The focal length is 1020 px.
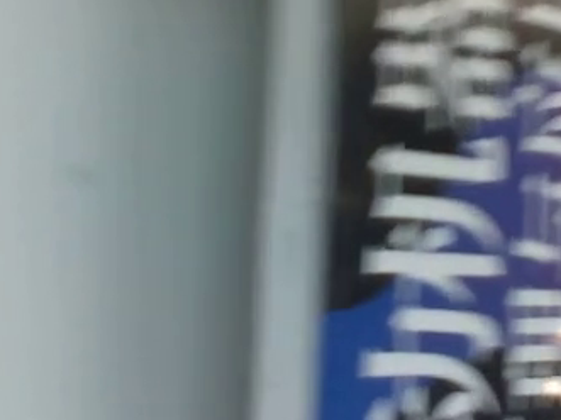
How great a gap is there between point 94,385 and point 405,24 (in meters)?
0.105

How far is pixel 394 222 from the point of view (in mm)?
189

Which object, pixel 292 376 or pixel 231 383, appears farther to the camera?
pixel 231 383

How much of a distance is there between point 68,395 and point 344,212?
82 millimetres

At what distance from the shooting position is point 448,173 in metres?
0.197

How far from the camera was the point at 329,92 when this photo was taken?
182 mm

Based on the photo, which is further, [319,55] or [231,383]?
[231,383]

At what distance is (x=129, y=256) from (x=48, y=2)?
0.059 metres

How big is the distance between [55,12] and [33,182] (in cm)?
3.8

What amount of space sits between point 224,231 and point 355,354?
0.074 metres

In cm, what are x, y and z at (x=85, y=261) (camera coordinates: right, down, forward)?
(-4.3, 1.1, 23.0)

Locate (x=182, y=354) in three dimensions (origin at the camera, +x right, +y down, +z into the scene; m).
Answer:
(-0.023, 0.034, 0.242)

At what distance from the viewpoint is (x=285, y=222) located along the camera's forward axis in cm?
18.5

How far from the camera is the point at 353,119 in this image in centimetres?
18.4

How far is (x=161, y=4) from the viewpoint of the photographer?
0.800 feet

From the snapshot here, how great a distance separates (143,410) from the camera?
0.774ft

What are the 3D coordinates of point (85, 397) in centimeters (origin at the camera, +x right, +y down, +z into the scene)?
(-4.2, 4.1, 22.9)

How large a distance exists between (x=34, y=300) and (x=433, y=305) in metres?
0.086

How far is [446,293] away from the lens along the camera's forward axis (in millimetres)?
196

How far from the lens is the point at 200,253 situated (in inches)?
9.67
